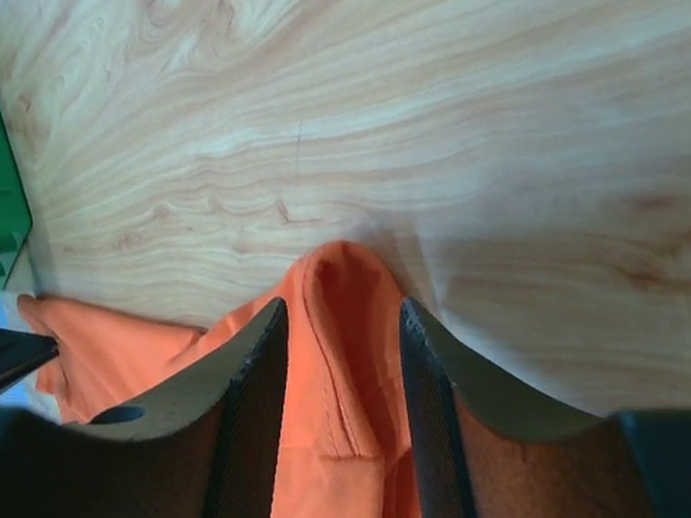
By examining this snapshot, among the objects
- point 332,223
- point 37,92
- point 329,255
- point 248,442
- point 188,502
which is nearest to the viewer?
point 188,502

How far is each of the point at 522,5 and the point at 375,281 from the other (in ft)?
0.268

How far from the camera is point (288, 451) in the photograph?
0.197 m

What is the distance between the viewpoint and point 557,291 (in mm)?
124

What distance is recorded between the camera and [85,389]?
495mm

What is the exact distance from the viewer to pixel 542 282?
0.126m

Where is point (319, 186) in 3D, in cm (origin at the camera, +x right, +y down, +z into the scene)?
(-0.8, -2.4, 18.1)

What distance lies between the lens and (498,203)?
0.130 m

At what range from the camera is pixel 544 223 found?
123mm

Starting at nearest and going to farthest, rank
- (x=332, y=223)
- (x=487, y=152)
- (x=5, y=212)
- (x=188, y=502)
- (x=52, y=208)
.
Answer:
(x=188, y=502) < (x=487, y=152) < (x=332, y=223) < (x=52, y=208) < (x=5, y=212)

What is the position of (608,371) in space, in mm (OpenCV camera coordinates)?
(57, 24, 119)

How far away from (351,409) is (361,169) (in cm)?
6.9

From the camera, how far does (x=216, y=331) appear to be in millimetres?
251

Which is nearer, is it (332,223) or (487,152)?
(487,152)

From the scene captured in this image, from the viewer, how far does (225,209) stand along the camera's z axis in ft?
0.764

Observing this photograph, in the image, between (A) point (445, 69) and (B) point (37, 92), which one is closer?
(A) point (445, 69)

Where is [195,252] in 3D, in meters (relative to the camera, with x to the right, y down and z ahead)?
(-0.072, -0.003, 0.265)

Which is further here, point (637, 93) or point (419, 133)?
point (419, 133)

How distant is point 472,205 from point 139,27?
200 mm

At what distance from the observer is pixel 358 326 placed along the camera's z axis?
162 mm

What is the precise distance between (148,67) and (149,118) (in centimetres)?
2.4

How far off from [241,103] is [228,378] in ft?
0.454

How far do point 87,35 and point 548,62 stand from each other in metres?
0.286
